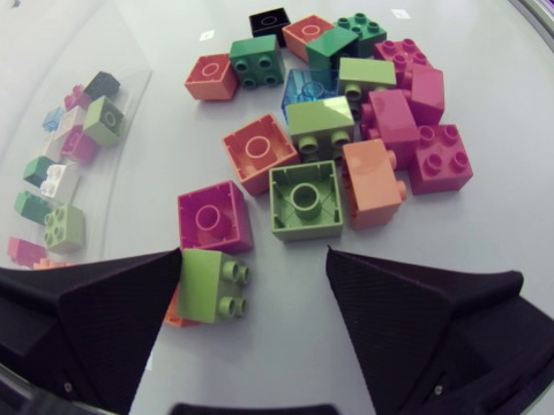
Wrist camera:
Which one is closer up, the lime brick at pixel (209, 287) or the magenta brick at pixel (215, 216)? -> the lime brick
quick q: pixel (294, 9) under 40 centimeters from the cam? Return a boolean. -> true
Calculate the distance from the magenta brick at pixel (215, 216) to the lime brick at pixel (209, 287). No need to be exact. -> 4 centimeters
